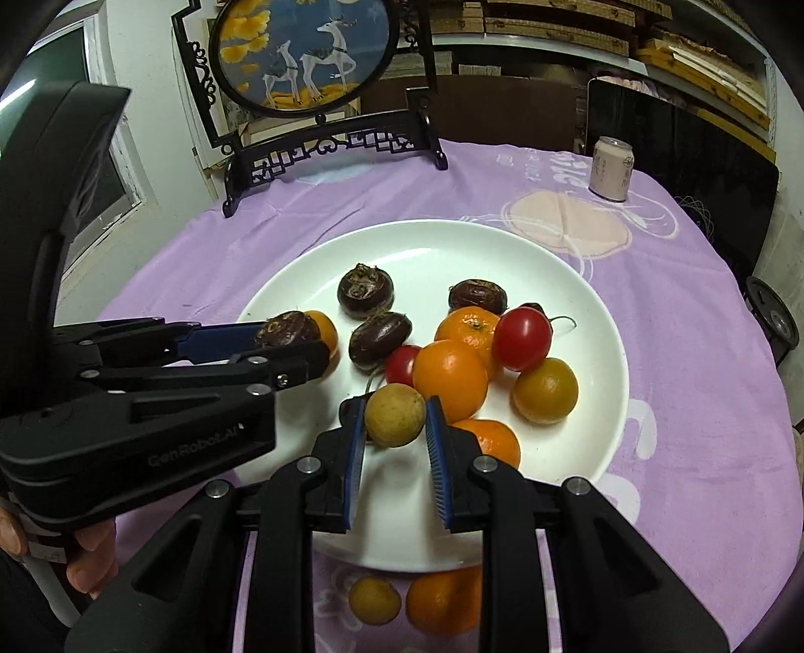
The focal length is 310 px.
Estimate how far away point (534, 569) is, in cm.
4.0
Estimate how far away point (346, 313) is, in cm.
23.4
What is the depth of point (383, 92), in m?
0.943
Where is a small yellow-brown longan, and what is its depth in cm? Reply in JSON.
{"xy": [395, 415], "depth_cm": 10.8}
